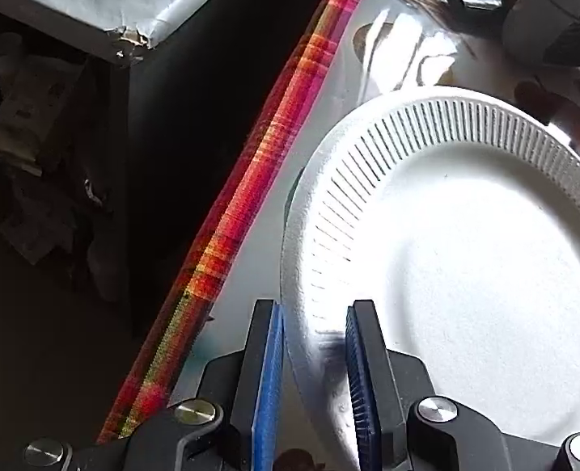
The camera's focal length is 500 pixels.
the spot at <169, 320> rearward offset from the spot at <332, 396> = 5.3cm
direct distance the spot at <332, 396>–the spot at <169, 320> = 7.5cm
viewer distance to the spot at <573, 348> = 16.1cm
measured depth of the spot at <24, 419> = 65.4cm
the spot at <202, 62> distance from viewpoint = 38.6cm
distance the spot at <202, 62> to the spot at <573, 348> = 34.1cm
